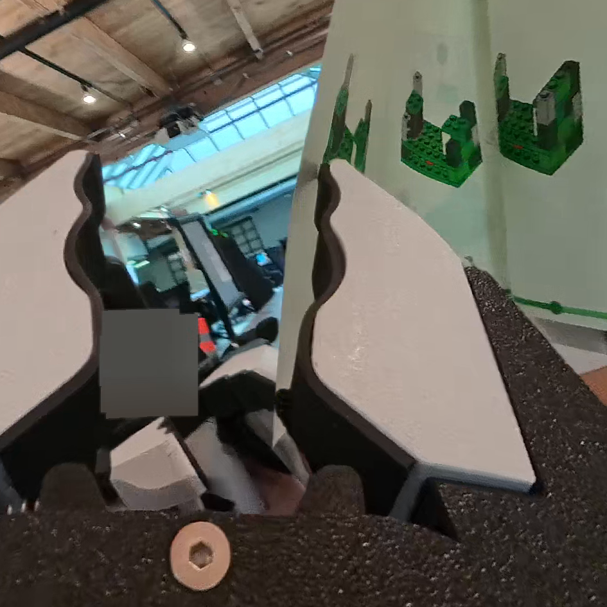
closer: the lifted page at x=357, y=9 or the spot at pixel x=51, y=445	The spot at pixel x=51, y=445.
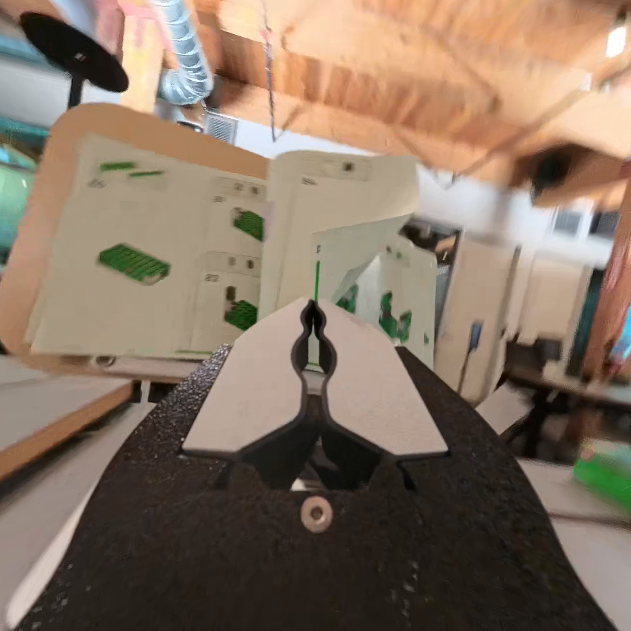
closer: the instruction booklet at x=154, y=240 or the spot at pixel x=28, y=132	The instruction booklet at x=154, y=240.
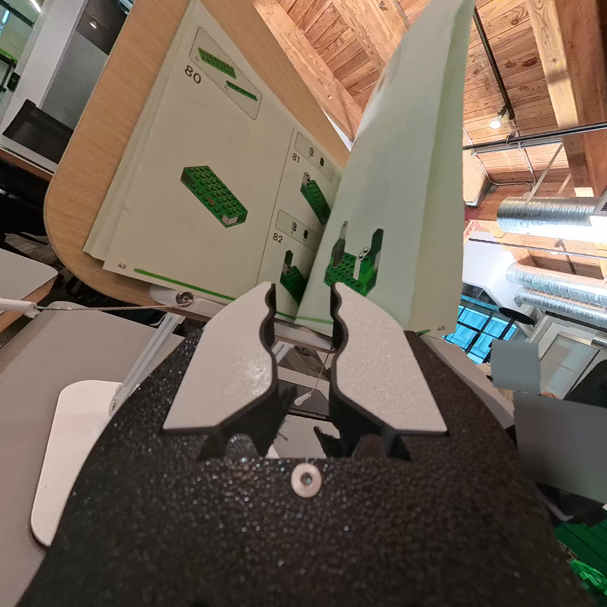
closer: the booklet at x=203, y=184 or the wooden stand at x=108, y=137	The wooden stand.
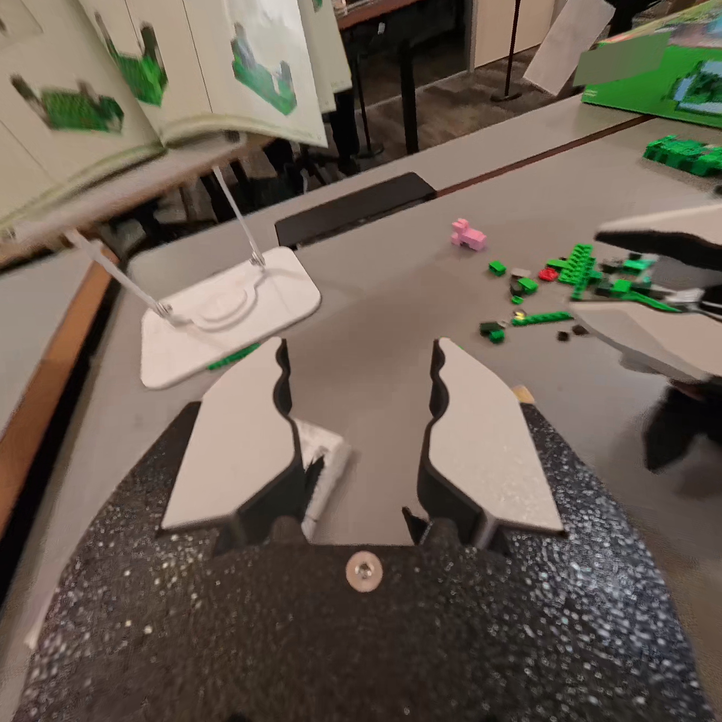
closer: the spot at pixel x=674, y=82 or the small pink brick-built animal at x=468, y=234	The small pink brick-built animal at x=468, y=234.
